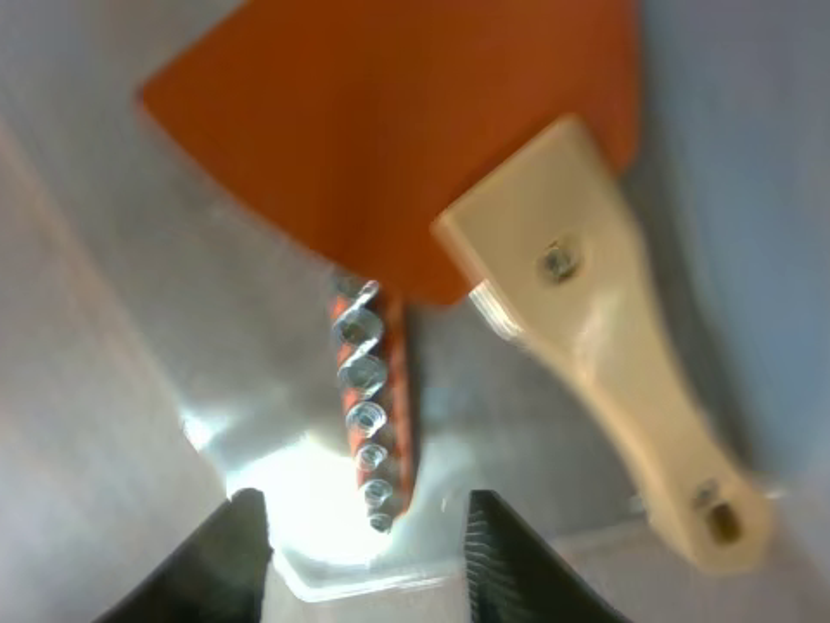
Check the distance from my fingertips to the pale handle near (540, 236).
=> 6.8 centimeters
